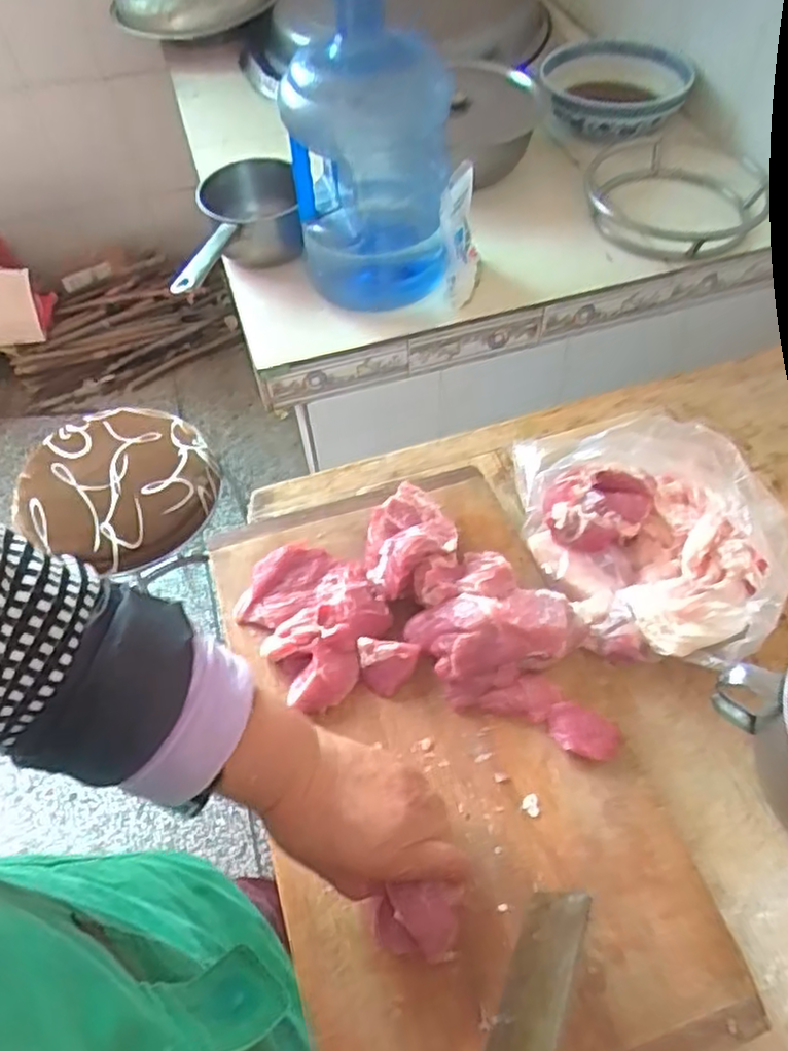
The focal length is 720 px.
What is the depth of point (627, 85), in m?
1.156
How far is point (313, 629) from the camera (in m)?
0.520
